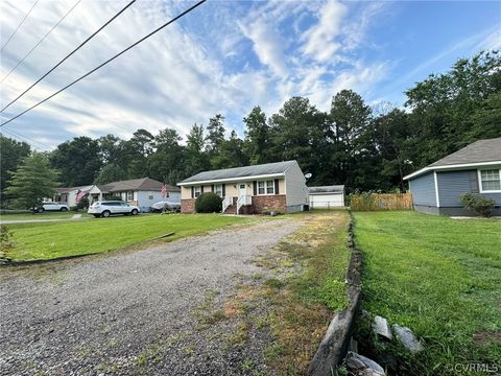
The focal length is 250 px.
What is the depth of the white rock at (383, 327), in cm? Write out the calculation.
Edge pixels: (375, 315), (391, 339)
Actual size ~ 31.4 cm
Size in pixels = sqrt((391 - 375)**2 + (339 - 315)**2) = 29 px
Distance = focal length * actual size / size in pixels = 250 * 31.4 / 29 = 270.7 cm
